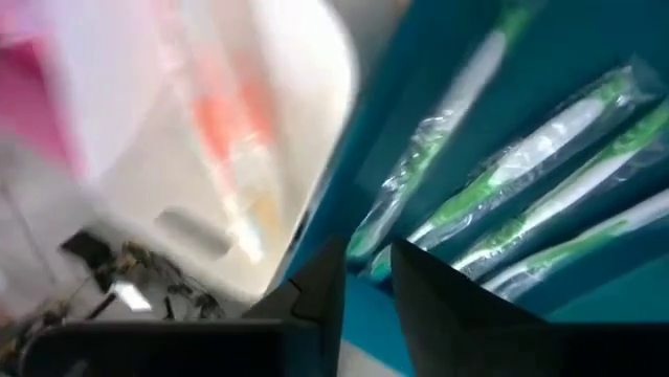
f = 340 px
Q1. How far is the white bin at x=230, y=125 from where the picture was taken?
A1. The depth is 20.1 cm.

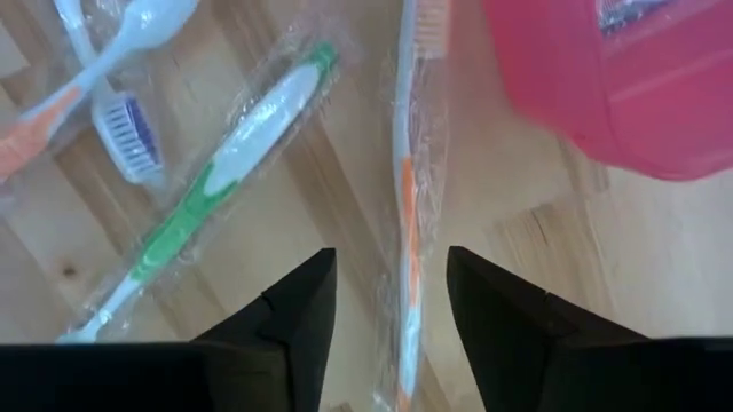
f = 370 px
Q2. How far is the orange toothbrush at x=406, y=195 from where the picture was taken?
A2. The depth is 15.2 cm.

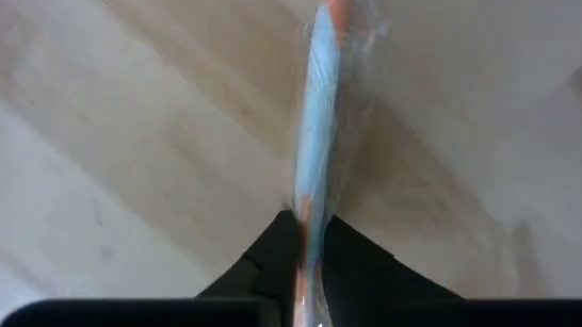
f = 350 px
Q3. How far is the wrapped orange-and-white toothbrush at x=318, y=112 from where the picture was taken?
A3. The depth is 9.9 cm.

